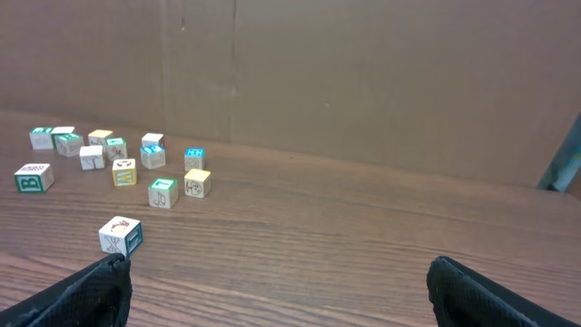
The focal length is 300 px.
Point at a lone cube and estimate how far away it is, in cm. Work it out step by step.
Location: (121, 237)
Edges: (99, 232), (142, 239)
Apparent size = √((142 − 99)² + (239 − 232)²) = 44 px
Actual size ≈ 4.6 cm
Depth = focal length × actual size ÷ apparent size = 300 × 4.6 ÷ 44 = 31.4 cm
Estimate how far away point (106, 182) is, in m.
0.454
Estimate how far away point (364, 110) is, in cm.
59.4
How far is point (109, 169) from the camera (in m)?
0.488
